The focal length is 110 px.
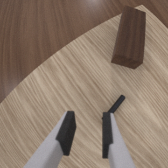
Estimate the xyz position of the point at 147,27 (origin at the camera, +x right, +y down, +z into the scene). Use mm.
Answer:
(109, -103, 158)

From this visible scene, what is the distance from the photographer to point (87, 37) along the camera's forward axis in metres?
0.157

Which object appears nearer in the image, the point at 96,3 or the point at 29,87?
the point at 29,87

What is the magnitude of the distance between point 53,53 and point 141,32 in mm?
127

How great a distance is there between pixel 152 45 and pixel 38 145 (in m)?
0.233

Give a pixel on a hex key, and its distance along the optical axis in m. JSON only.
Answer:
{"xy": [116, 104], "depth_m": 0.132}

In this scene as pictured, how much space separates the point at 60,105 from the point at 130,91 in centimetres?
9.4

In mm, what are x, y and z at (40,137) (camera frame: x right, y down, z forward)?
(-62, 72, 135)

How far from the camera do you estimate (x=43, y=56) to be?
15.6 centimetres

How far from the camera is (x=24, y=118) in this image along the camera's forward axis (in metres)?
0.141

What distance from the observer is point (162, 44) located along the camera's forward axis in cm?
15.1

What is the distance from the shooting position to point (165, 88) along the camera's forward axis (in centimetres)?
13.8

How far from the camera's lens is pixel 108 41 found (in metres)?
0.155

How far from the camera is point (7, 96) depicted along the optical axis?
0.484ft

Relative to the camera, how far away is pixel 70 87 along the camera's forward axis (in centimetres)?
14.5

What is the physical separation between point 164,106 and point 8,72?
0.249 metres

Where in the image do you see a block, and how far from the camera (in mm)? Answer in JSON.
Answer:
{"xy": [130, 39], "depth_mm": 122}
